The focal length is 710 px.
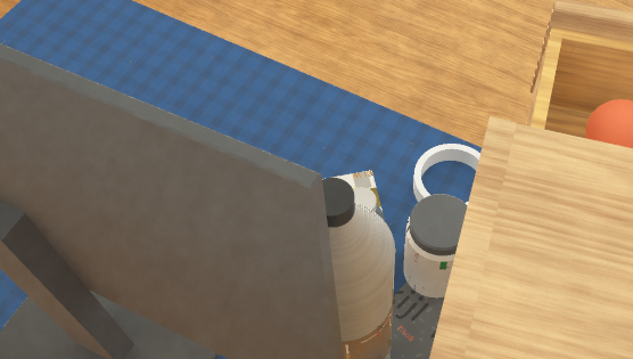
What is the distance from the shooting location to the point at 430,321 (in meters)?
0.75

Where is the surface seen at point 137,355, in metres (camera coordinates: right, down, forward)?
(-0.183, 0.180, 0.745)

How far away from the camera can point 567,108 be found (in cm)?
49.7

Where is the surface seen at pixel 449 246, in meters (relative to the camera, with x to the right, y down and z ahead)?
(0.126, 0.064, 0.669)

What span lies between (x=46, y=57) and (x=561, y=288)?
0.85 m

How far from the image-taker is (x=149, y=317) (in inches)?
24.28

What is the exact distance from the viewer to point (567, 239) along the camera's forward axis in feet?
1.10

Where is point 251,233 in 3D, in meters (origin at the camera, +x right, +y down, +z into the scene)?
(-0.032, 0.026, 0.349)

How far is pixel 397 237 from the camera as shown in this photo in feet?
2.65

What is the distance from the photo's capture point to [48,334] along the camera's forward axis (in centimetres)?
76.5

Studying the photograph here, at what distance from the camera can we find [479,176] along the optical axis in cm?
35.8

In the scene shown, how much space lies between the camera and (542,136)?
0.37m

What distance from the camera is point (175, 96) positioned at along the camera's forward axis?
3.094ft

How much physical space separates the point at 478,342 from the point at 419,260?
1.276 ft
